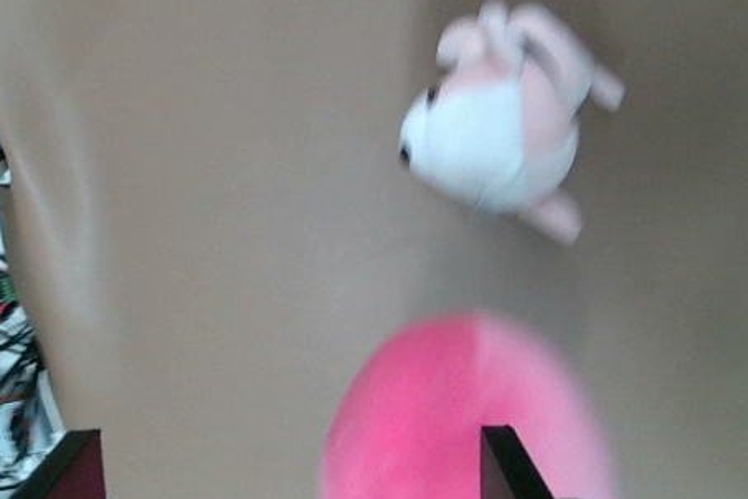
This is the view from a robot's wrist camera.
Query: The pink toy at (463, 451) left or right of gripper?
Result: right
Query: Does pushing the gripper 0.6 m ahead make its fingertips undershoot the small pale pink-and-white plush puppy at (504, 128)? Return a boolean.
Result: false
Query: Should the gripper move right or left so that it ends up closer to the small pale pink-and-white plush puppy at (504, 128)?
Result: right
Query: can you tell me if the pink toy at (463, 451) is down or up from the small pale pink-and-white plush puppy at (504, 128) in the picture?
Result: down
